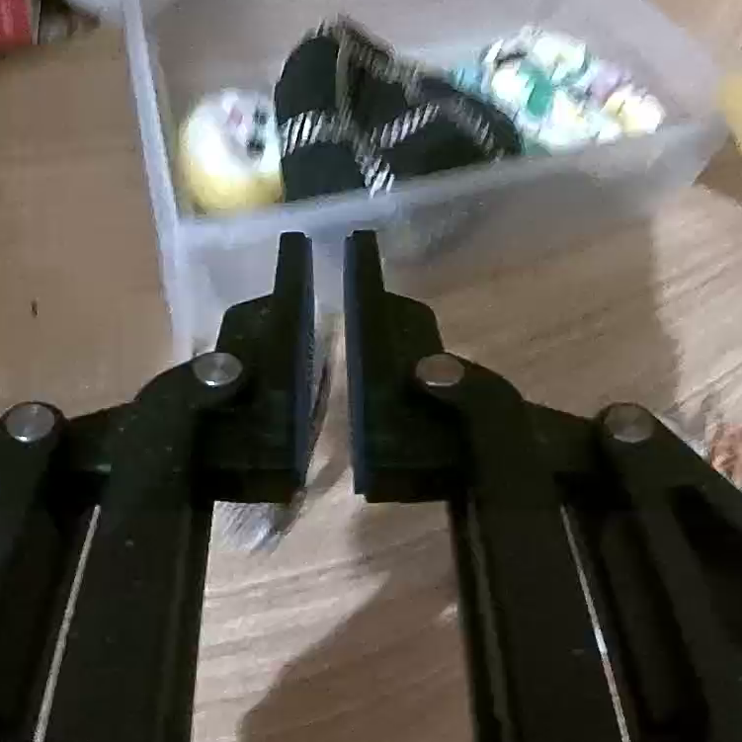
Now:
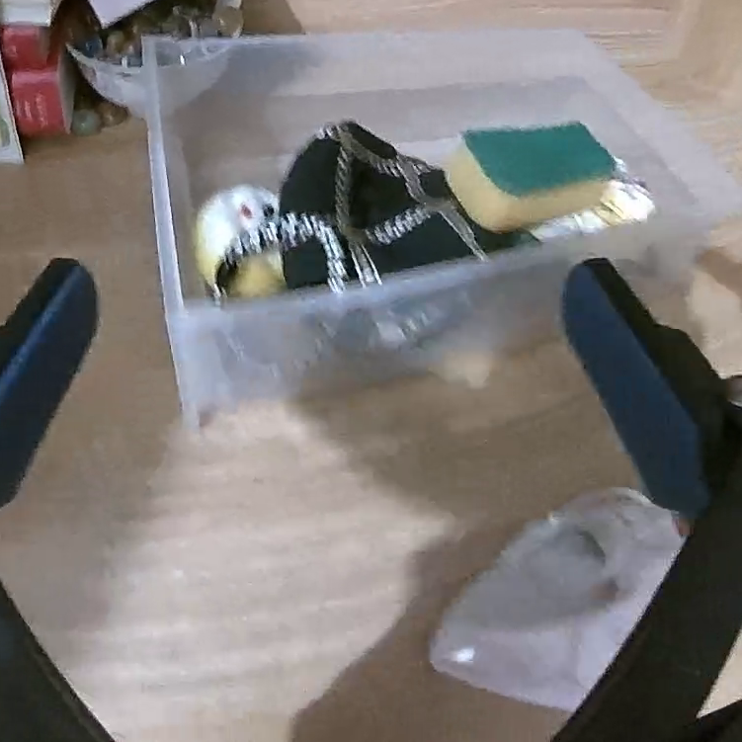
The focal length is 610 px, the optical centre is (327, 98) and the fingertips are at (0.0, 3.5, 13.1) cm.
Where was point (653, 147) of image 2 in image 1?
[650, 60]
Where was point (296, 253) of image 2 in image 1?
[295, 160]
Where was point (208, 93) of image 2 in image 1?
out of view
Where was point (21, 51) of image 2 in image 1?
out of view
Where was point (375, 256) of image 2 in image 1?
[381, 160]
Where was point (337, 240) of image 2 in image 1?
[339, 144]
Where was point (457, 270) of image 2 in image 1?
[469, 175]
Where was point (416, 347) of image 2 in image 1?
[427, 260]
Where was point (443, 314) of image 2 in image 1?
[455, 223]
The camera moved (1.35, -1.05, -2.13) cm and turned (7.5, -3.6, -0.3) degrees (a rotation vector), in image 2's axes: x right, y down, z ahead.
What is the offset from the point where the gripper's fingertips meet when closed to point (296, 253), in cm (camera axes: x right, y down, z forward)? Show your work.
In image 1: (295, 160)
Lens distortion: small
Without the rotation = (295, 160) rotated by (-7.5, 3.6, 0.3) degrees = (333, 242)
Shift in x = 333 − 296 = 37 px
Pixels from centre = 333 − 327 = 6 px
Depth = (focal length × move right − pixels from centre × move ahead) ÷ shift = (610 × 1.35 − 6 × (-2.13)) ÷ 37 = (823.5 − (-12.78)) ÷ 37 = 836.28 ÷ 37 = 22.6 cm
Right of the camera ≈ -1.2 cm
Down from the camera ≈ 5.9 cm
Offset = (right, down, depth) − fingertips = (-1.2, 5.9, 22.6) − (0.0, 3.5, 13.1) = (-1.2, 2.4, 9.5) cm
If I closed now, would that point be between the fingertips? no
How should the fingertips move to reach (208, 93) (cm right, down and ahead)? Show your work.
In image 1: out of view, so can't triangulate
Depth ≈ 30.7 cm
Right of the camera = (x − centre x) × depth ÷ focal length = (208 − 327) × 30.7 ÷ 610 = -6.0 cm
Down from the camera = (y − centre y) × depth ÷ focal length = (93 − 98) × 30.7 ÷ 610 = -0.3 cm
Offset = (right, down, depth) − fingertips = (-6.0, -0.3, 30.7) − (0.0, 3.5, 13.1) = (-6.0, -3.8, 17.6) cm
If I closed now, would that point be between the fingertips? no
